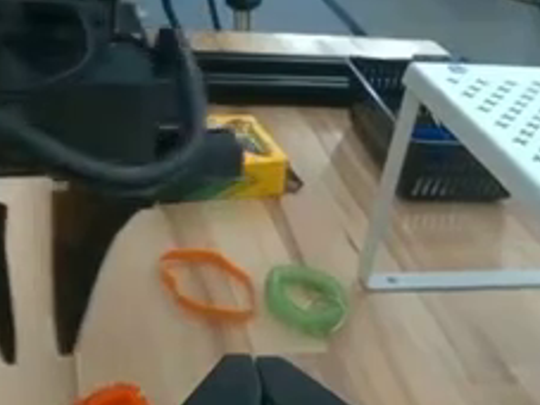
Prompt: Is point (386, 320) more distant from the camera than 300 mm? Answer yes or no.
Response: yes

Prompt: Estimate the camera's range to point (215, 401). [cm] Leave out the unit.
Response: 8.6

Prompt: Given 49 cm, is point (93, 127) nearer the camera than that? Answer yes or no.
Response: yes

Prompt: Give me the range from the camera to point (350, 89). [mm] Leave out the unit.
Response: 651

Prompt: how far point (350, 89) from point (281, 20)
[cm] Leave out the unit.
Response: 282.2

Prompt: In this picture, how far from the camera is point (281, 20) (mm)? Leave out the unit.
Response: 3389

